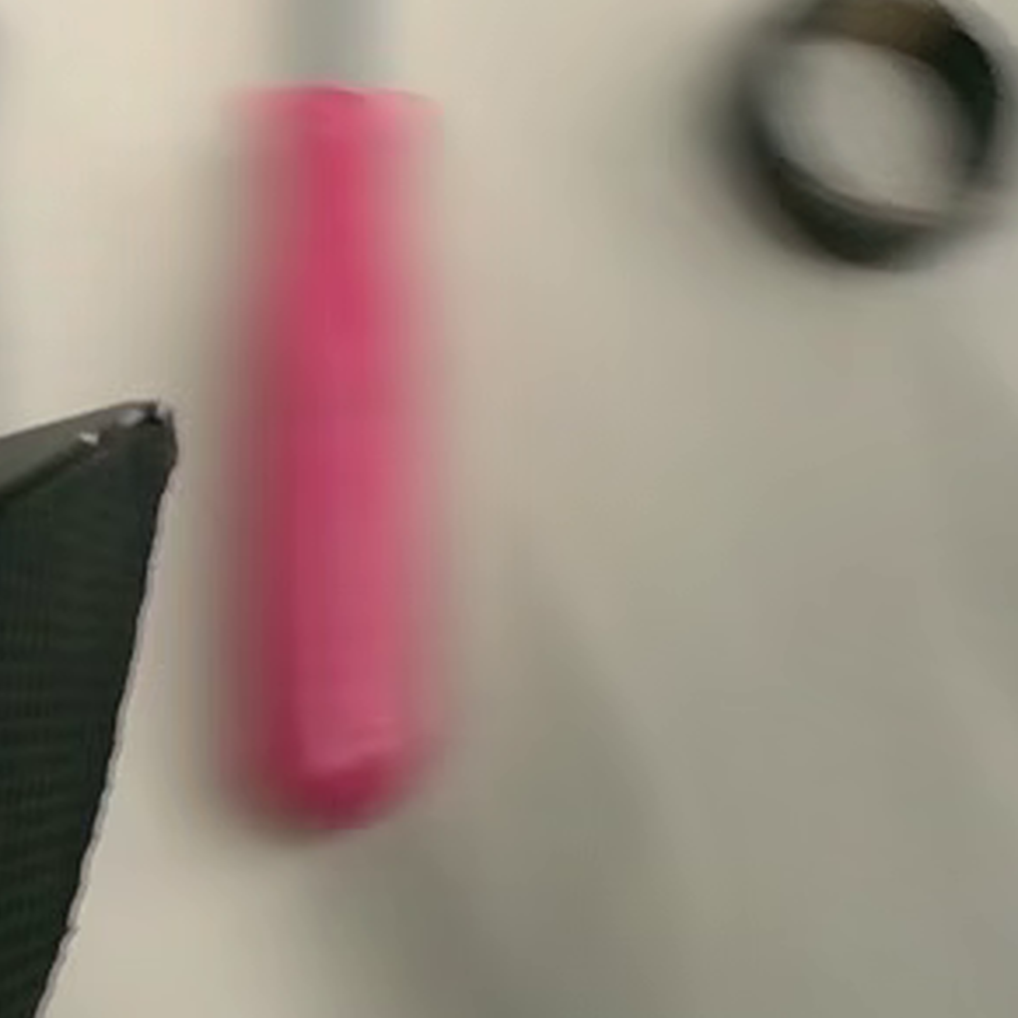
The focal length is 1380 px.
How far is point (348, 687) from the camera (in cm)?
14.1
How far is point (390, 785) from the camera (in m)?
0.14
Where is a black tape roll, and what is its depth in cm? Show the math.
Position in the image: (872, 8)
Opposite edges: (760, 25), (988, 211)
Size in the image = √((988 - 760)² + (211 - 25)²) = 294 px
Actual size ≈ 3.9 cm
Distance from the camera = focal length · actual size / size in the image = 1380 · 3.9 / 294 = 18.3 cm
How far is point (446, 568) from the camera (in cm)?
15.4
